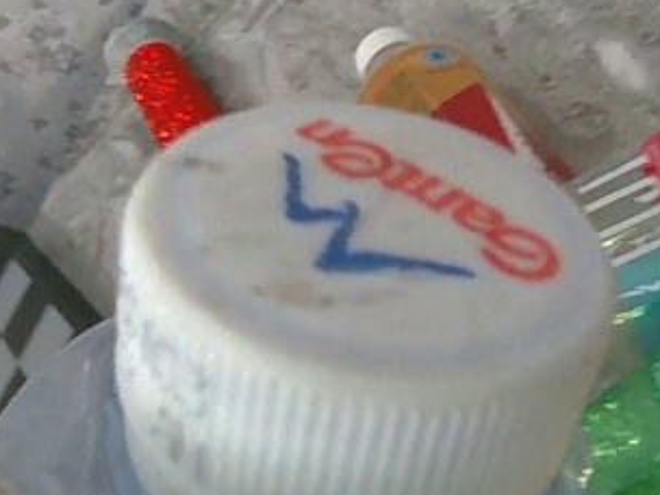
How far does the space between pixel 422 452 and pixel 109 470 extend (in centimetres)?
3.6

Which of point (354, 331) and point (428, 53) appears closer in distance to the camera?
point (354, 331)

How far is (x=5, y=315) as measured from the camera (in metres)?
0.547

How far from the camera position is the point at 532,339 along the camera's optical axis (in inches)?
2.56

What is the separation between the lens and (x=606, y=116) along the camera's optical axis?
1.078 feet

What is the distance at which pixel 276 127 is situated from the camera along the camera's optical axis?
0.269 feet

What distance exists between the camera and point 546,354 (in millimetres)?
65

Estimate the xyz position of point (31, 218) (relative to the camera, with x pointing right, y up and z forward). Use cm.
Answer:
(-24.8, 2.5, 70.7)

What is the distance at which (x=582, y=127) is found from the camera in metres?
0.335

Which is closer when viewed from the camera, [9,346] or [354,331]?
[354,331]

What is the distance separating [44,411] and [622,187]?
0.204 m

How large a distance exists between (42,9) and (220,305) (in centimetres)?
66.3

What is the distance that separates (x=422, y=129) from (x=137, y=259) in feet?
0.109

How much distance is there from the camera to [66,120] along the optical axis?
69.7 cm

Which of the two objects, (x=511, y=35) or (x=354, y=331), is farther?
(x=511, y=35)

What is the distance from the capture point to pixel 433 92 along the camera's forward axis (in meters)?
0.320

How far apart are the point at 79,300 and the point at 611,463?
1.214 feet

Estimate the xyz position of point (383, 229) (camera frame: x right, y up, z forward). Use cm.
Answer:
(0.5, 0.2, 7.3)

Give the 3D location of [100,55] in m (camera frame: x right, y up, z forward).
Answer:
(-0.192, 0.161, 0.700)

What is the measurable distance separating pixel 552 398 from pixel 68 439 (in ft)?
0.163

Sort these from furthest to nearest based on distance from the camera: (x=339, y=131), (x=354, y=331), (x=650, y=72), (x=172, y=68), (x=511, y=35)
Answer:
(x=172, y=68) > (x=511, y=35) > (x=650, y=72) > (x=339, y=131) > (x=354, y=331)

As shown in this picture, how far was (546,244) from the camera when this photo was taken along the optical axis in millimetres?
74

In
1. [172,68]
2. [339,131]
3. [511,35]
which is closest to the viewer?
[339,131]
